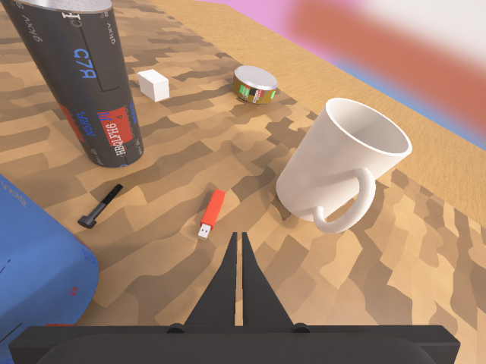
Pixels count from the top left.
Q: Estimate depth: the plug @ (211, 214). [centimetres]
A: I'd estimate 18 centimetres.
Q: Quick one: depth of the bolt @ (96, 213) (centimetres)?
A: Roughly 16 centimetres from the viewpoint.
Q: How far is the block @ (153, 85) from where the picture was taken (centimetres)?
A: Maybe 26 centimetres.
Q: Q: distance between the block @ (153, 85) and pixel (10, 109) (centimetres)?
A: My estimate is 15 centimetres.
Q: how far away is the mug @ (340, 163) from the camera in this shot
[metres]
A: About 0.15 metres.
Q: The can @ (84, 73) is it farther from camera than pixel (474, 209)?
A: nope
